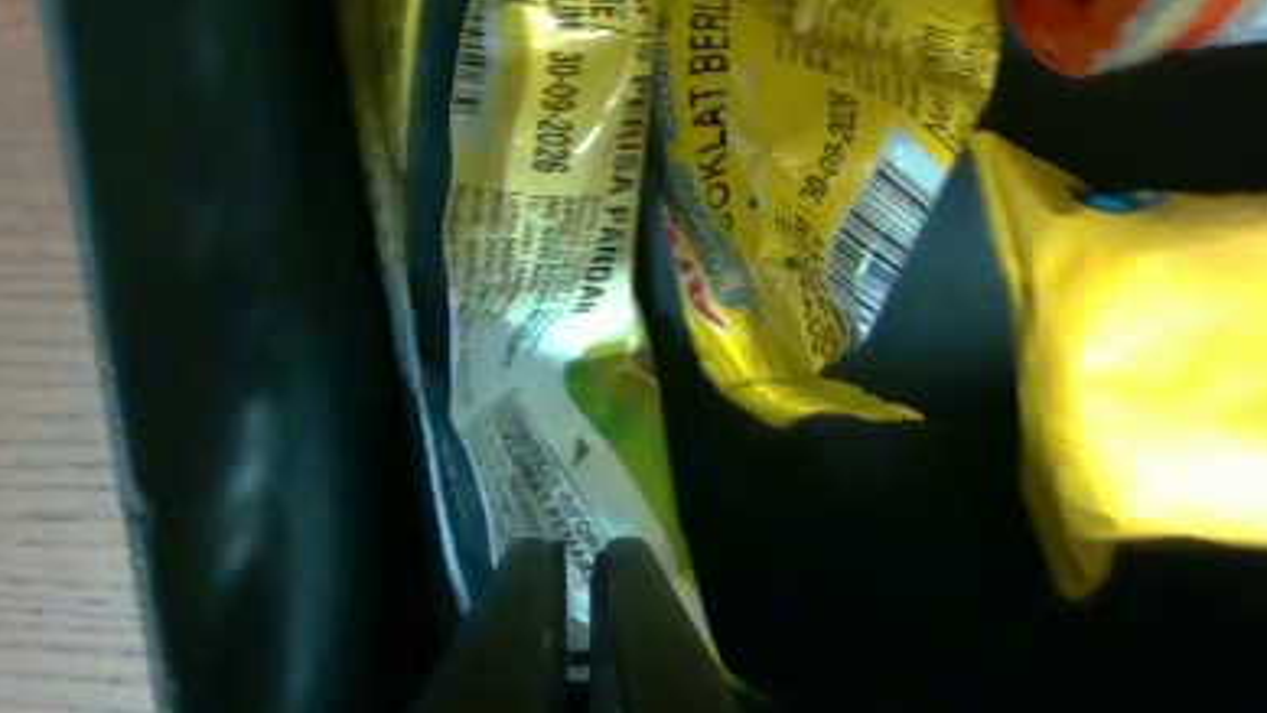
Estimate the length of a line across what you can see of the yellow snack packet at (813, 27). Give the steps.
Physical span ≈ 3.6 cm
Endpoints: (666, 27), (995, 27)
Span in pixels = 995 - 666 = 329 px
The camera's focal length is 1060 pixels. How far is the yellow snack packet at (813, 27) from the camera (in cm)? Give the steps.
Depth = focal length * physical span / span in pixels = 1060 * 3.6 / 329 = 11.6 cm
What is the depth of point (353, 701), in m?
0.12
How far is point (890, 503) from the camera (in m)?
0.15
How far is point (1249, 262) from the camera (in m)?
0.12
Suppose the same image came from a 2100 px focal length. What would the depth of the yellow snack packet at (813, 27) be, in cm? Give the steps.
Depth = focal length * physical span / span in pixels = 2100 * 3.6 / 329 = 23.0 cm
